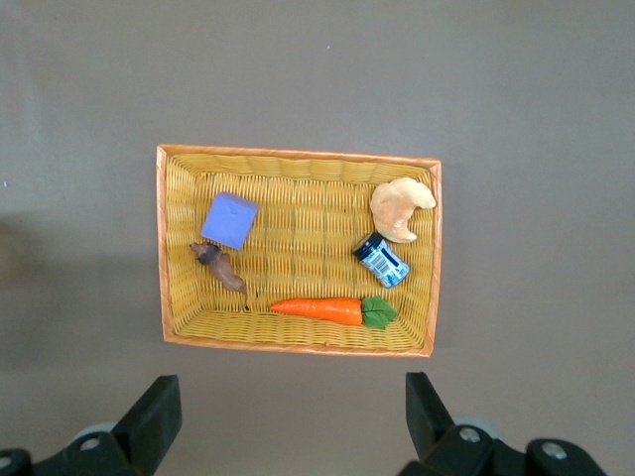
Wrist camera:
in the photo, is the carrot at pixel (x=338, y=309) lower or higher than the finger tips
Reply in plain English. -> In the photo, the carrot at pixel (x=338, y=309) appears higher than the finger tips.
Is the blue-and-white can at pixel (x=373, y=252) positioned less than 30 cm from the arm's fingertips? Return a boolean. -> false
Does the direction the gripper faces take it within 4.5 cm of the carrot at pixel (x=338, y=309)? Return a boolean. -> false
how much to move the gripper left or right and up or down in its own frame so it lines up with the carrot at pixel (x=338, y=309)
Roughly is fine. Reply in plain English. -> To line the gripper up with the carrot at pixel (x=338, y=309) in its own frame, it should move 4 cm right and 10 cm down.
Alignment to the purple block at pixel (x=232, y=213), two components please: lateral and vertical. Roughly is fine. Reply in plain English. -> Relative to where the gripper currently aims, the purple block at pixel (x=232, y=213) lies 11 cm left and 5 cm up.
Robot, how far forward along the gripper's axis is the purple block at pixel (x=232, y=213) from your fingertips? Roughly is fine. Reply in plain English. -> Along where the gripper points, the separation between its tips and the purple block at pixel (x=232, y=213) is 38 cm.
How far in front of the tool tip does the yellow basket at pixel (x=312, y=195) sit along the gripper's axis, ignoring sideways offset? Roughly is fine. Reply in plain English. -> To be level with the yellow basket at pixel (x=312, y=195), the gripper must still advance 44 cm.
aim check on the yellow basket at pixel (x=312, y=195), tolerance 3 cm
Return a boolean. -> false
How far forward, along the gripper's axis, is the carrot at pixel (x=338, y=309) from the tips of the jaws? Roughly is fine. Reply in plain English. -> Only counting the approach direction, the carrot at pixel (x=338, y=309) is forward of the fingertip plane by 41 cm.
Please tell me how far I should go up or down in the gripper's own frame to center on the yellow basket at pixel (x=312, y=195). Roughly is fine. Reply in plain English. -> In the tool frame, the vertical correction needed to align with the yellow basket at pixel (x=312, y=195) is 8 cm up.
